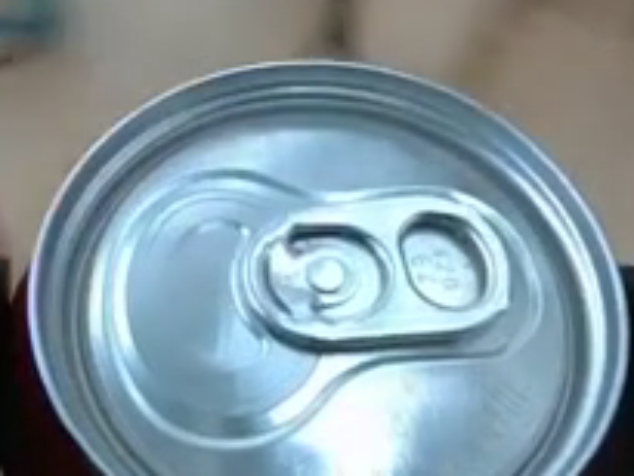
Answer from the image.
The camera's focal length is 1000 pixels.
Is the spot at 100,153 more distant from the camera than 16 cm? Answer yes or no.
No.
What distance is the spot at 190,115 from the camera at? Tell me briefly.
Depth: 10.2 cm.
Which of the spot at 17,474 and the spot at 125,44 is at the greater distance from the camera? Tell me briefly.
The spot at 125,44, I'd say.
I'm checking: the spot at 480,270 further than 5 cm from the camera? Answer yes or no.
Yes.
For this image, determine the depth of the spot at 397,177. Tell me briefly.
10.1 cm, roughly.
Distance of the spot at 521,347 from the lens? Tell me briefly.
It's 9.1 cm away.
